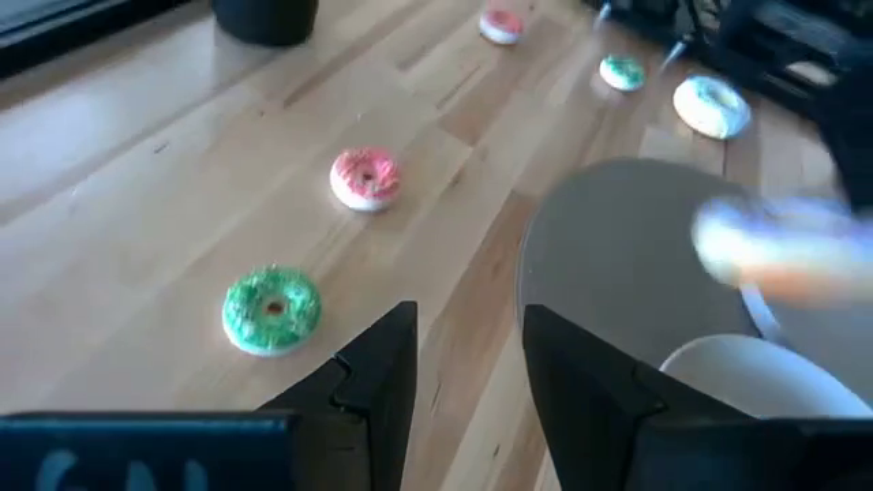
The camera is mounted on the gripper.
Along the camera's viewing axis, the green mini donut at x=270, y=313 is 227 mm out.
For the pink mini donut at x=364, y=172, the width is 45 mm.
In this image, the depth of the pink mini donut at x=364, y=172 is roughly 294 mm.
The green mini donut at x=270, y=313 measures 47 mm across.
